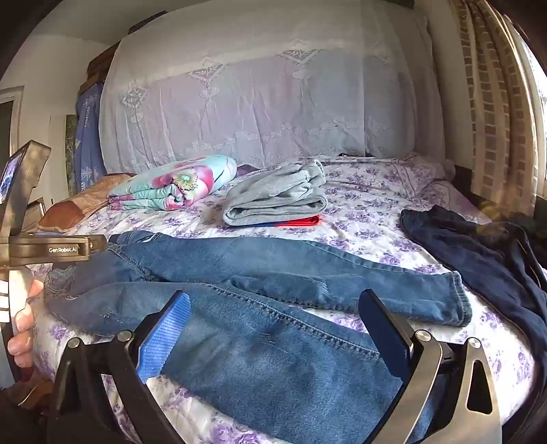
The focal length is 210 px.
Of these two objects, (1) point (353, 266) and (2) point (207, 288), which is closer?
(2) point (207, 288)

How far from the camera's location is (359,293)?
0.24m

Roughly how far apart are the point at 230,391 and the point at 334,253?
0.25 metres

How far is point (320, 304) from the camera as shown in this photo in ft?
0.77

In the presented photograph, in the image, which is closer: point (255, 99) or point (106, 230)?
point (106, 230)

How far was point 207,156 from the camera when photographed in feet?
2.90

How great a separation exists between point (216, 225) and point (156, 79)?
3.127ft

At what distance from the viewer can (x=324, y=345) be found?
0.575 feet

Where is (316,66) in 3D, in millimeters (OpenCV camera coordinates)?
(180, -726, 695)

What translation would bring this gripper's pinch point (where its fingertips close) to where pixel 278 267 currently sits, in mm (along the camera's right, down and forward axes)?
(4, 14, 179)

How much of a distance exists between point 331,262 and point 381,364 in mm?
185

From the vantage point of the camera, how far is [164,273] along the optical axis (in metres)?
0.27

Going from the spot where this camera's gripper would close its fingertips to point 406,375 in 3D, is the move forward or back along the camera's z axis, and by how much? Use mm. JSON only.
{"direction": "back", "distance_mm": 77}

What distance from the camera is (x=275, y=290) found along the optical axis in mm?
256

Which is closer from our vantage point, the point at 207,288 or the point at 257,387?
the point at 257,387

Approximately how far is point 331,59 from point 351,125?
1.101 feet

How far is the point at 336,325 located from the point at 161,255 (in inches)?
9.88

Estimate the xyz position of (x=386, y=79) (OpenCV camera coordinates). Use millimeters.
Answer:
(491, -676, 645)

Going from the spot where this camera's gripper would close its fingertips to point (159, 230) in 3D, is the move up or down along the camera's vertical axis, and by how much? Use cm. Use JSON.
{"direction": "up", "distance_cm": 4.3}

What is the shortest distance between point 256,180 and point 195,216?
0.656 feet

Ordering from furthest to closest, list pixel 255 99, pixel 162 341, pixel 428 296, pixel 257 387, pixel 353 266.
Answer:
pixel 255 99 > pixel 353 266 > pixel 428 296 > pixel 257 387 > pixel 162 341

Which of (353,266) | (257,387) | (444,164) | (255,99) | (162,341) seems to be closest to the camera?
(162,341)

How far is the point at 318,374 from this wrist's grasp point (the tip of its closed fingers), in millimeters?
92

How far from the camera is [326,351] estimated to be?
0.554 feet

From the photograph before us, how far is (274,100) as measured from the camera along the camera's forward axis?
794 millimetres

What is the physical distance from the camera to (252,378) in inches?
5.72

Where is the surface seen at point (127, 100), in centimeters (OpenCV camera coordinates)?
(-81.5, -73.7, 77.8)
